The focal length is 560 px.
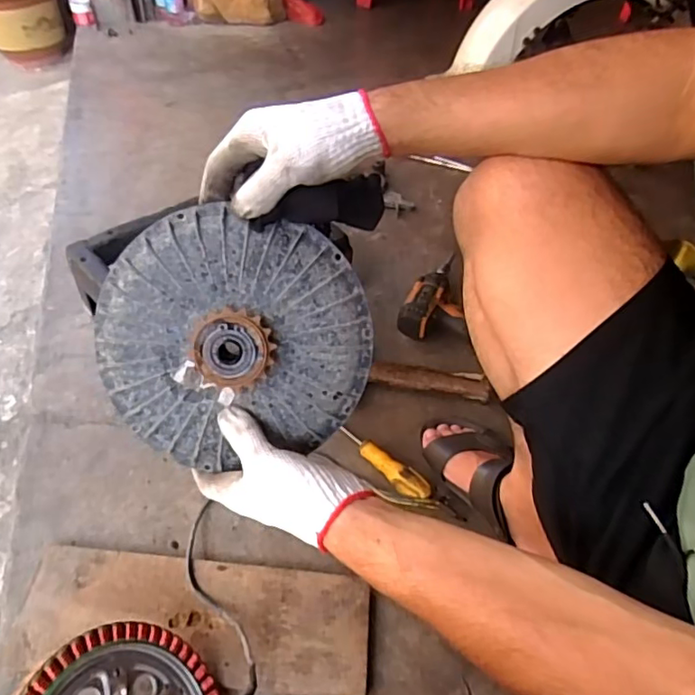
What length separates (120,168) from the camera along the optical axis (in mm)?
1322

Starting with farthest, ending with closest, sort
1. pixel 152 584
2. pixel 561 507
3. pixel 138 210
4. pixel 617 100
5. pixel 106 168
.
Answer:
pixel 106 168 > pixel 138 210 > pixel 152 584 > pixel 561 507 > pixel 617 100

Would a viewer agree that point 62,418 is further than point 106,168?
No

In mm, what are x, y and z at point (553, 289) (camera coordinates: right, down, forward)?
(155, -44, 418)

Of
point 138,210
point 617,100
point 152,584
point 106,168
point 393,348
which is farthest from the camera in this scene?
point 106,168

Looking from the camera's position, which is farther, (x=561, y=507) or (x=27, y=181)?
(x=27, y=181)

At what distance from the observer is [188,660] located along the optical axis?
0.55m

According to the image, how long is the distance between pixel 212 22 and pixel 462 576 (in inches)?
91.25

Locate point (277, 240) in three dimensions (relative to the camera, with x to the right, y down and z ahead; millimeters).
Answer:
(-55, -85, 441)

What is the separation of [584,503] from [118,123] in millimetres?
1541

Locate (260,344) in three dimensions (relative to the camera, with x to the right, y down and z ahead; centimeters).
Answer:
(-6.5, -0.2, 41.8)

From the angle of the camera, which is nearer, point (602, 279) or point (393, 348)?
point (602, 279)

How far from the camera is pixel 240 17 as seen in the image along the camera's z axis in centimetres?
210.2

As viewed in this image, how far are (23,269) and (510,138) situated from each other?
1.00 meters

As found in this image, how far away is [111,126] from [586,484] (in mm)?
1535

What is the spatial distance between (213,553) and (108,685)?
200 millimetres

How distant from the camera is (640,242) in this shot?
0.41 meters

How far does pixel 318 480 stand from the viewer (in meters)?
0.40

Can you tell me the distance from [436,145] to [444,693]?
1.773 feet

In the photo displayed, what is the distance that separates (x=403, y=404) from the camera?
33.44 inches

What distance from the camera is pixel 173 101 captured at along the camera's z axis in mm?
1605

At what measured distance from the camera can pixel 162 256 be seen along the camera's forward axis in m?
0.43

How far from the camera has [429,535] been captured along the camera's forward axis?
37.3 cm
